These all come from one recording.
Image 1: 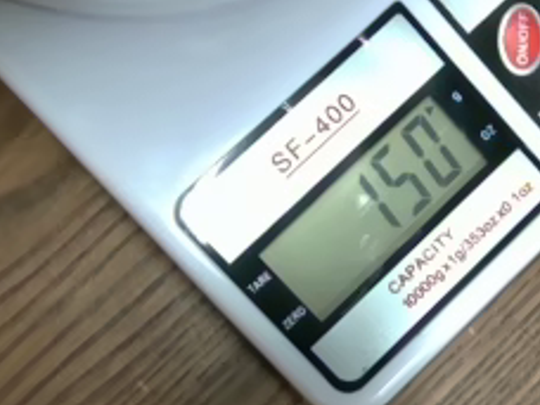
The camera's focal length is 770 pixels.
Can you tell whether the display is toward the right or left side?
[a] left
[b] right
b
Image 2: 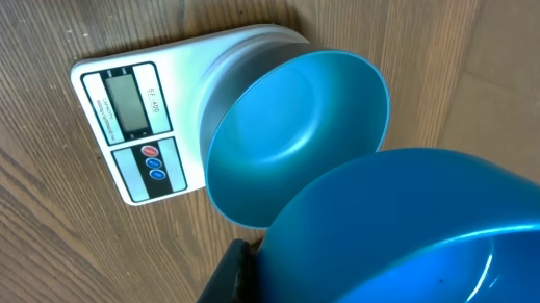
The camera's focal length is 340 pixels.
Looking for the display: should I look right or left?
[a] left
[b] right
a
